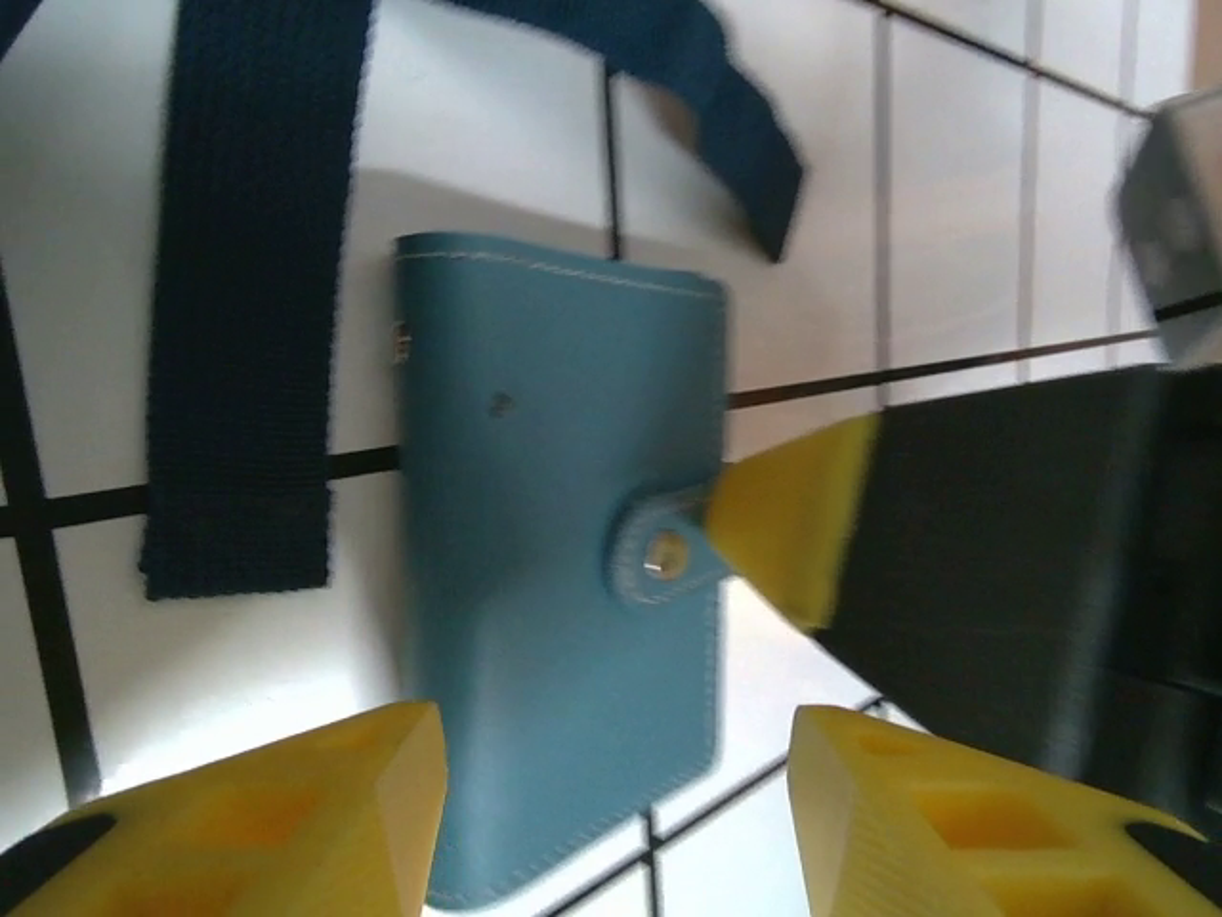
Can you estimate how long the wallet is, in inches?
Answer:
approximately 4.2 in
